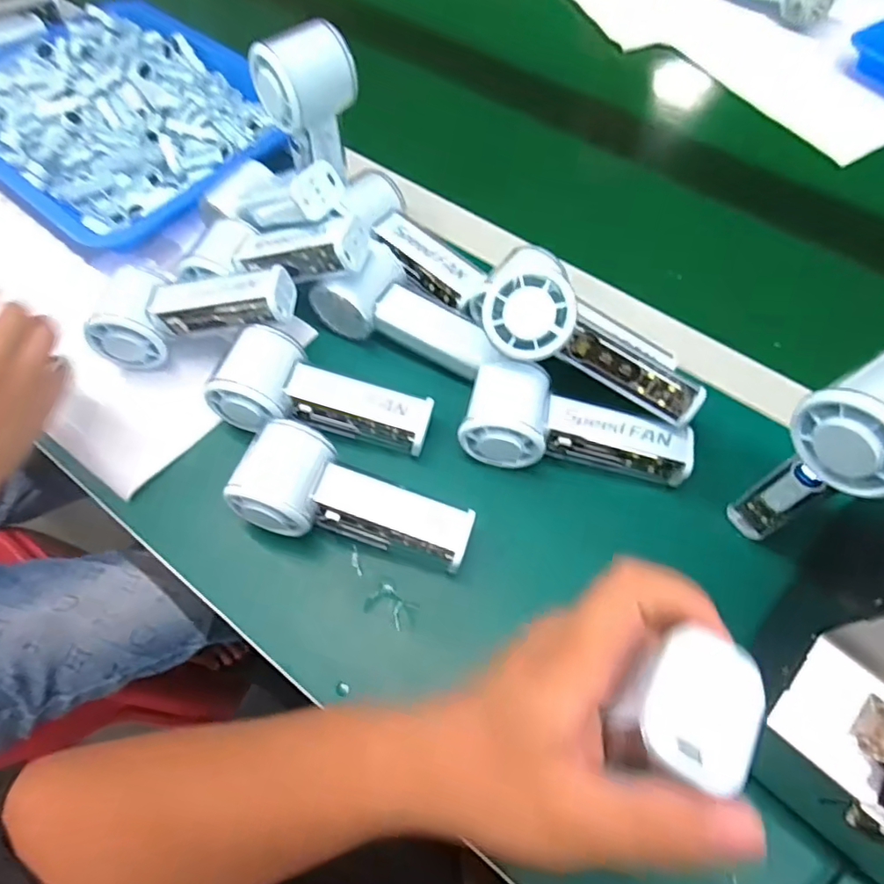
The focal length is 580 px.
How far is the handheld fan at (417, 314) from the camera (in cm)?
45.2
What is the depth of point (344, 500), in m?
0.350
